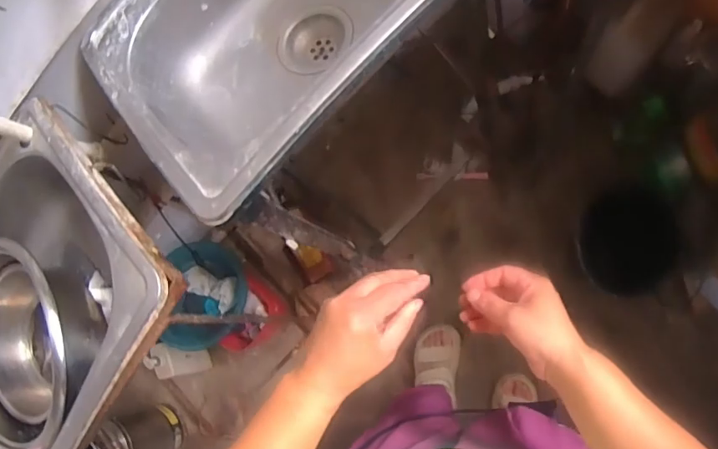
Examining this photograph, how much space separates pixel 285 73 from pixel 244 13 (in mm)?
110

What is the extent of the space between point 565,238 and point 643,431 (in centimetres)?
97.2

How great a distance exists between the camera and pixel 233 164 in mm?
491

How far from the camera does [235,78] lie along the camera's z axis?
66.0 cm

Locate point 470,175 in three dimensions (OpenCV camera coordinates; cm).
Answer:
(27.8, -12.3, 126.4)

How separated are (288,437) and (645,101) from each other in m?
1.070

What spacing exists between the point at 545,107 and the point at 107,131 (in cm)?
99.9

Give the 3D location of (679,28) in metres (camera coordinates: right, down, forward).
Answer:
(0.698, -0.433, 0.920)

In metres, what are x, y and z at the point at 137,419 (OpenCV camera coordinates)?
(-0.628, 0.539, 1.266)

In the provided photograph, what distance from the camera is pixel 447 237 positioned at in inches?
50.98

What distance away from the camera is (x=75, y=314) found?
2.043ft

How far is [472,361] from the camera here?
1338mm

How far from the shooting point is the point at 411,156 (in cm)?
125.4

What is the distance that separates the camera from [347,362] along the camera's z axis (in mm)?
392

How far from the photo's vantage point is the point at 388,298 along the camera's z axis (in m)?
0.400

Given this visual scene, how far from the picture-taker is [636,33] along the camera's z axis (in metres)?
0.978
